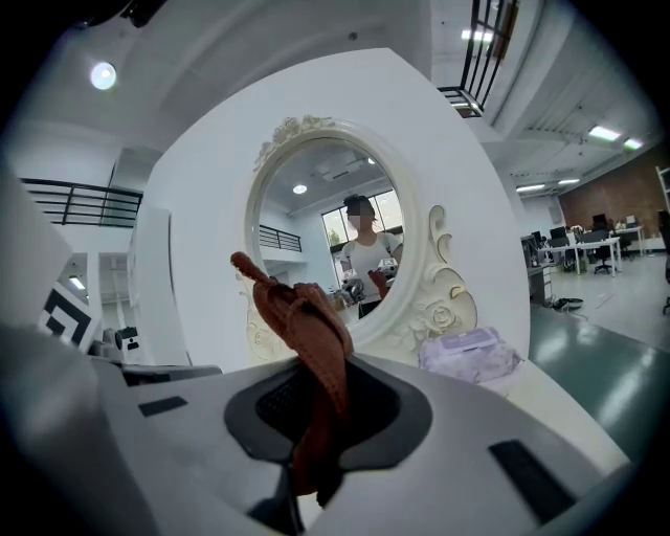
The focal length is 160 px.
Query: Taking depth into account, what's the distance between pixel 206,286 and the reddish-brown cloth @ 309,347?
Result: 0.766 m
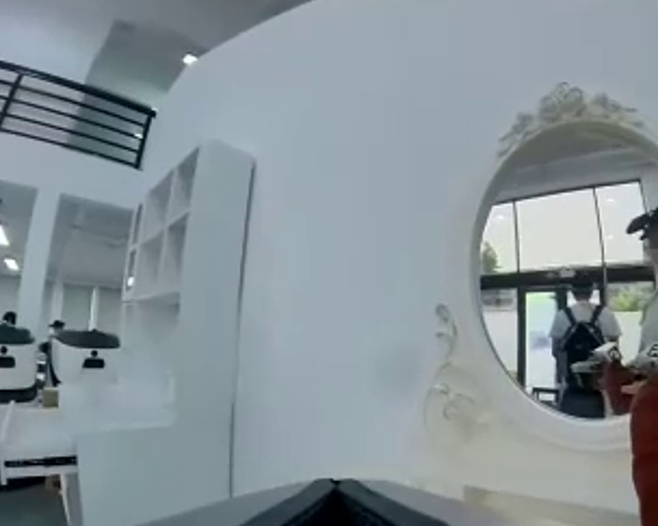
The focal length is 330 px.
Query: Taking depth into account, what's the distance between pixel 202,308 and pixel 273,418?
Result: 0.484 m
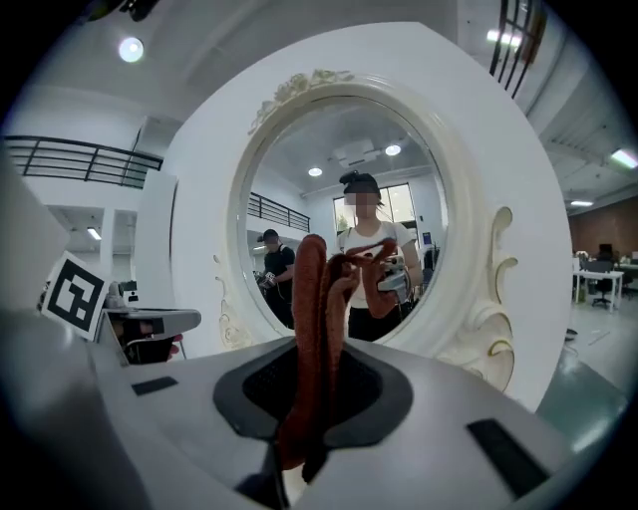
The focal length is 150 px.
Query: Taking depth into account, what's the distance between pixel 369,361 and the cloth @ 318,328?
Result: 0.036 m
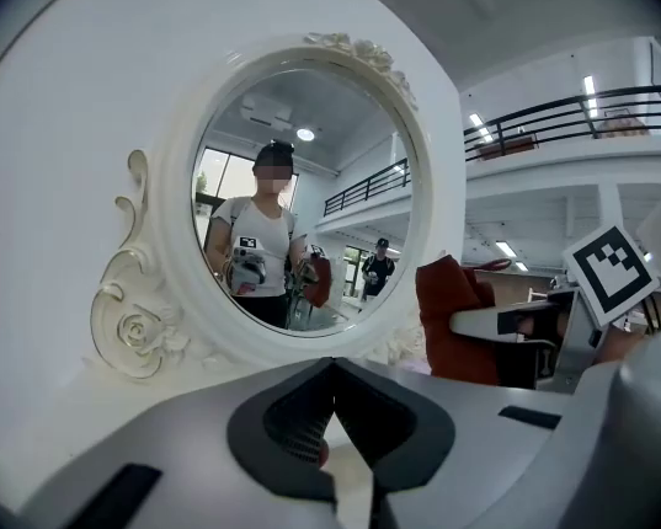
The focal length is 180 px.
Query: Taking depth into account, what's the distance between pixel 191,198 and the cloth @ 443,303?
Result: 0.336 m
